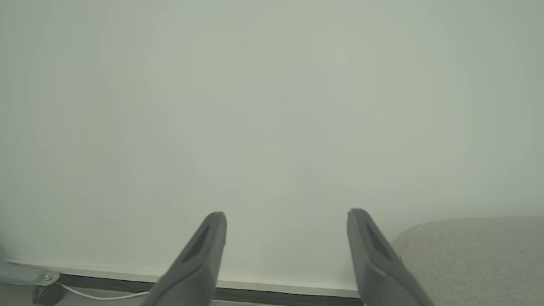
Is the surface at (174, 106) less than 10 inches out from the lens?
No
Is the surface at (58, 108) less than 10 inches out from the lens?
No
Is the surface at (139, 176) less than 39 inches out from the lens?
Yes
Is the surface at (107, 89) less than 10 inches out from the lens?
No
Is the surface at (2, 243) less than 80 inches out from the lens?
Yes
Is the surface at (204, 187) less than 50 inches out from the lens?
Yes
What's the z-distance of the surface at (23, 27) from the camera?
Roughly 21.3 inches
